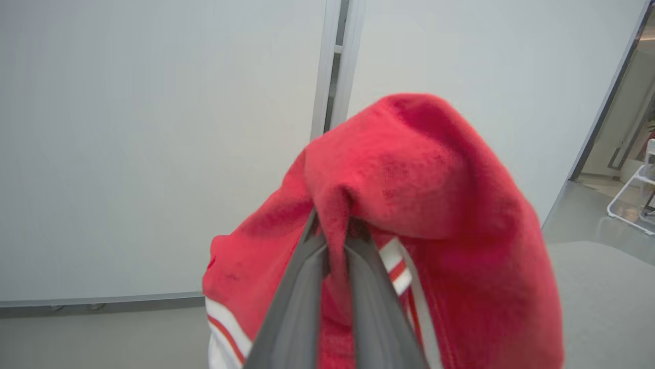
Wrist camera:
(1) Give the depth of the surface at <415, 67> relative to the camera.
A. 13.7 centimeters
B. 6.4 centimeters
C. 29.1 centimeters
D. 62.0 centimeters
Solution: D
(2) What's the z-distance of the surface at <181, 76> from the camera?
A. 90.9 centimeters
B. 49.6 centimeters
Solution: B
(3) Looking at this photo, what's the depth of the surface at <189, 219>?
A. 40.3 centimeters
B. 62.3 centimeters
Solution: B
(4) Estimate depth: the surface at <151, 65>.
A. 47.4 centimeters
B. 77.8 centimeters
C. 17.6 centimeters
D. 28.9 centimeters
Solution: A
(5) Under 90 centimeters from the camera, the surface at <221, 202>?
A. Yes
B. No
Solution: A
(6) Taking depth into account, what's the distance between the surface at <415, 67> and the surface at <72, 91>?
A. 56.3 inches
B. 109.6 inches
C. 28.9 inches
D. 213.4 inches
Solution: C
